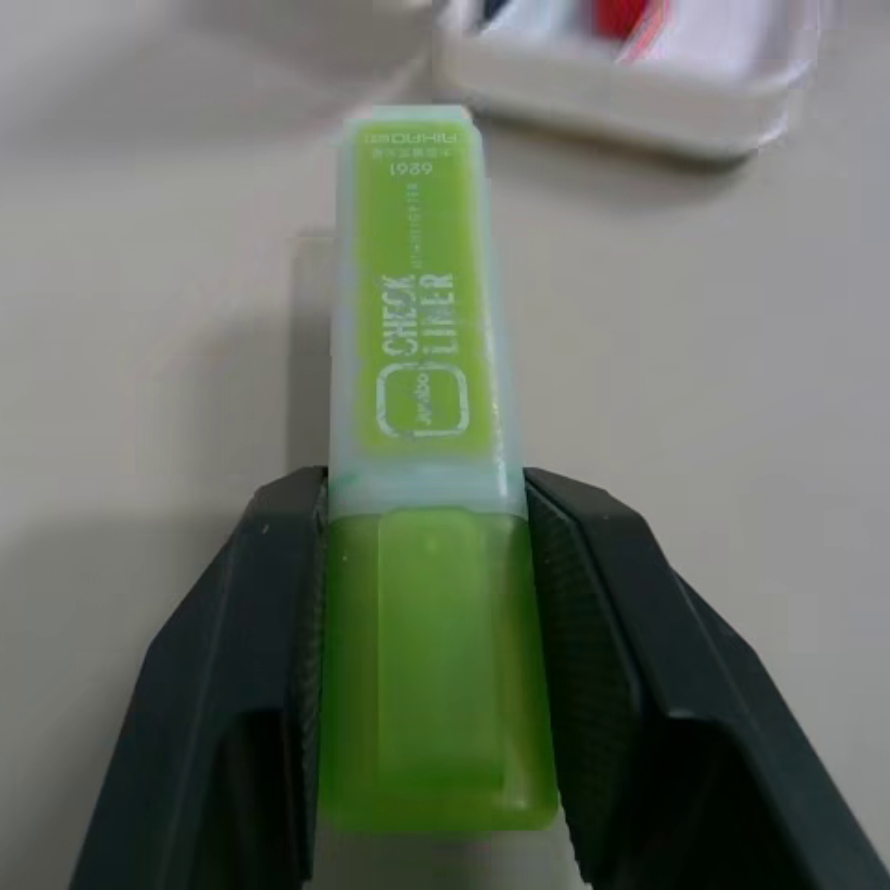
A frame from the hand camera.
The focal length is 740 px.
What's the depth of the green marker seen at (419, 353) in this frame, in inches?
3.9 in

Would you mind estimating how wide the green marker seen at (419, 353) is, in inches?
0.9 in

